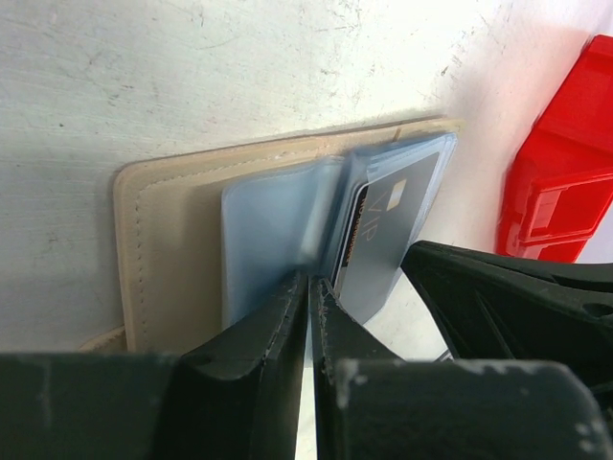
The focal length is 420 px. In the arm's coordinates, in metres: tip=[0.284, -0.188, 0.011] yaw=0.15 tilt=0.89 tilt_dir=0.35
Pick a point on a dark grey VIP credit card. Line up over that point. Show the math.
Dark grey VIP credit card: pixel (387, 203)
Spot straight below the gripper: (295, 274)
Offset right in the picture: about 0.040 m
Offset up in the picture: about 0.015 m
Picture right, in the arm's axes = (cos(yaw), sin(yaw)) = (cos(0.15), sin(0.15)) = (0.989, 0.149)
Picture up, in the arm's axes = (-sin(yaw), cos(yaw)) = (-0.149, 0.989)
Move = offset right * picture right + offset up * picture up = 0.040 * (0.989, 0.149) + 0.015 * (-0.149, 0.989) = (0.037, 0.021) m
Goal = tip + move = (0.284, -0.188) + (0.037, 0.021) = (0.321, -0.167) m
Distance to move = sqrt(0.037^2 + 0.021^2) = 0.043 m
Lined up to begin with (within 0.02 m)? 0.043 >= 0.02, so no
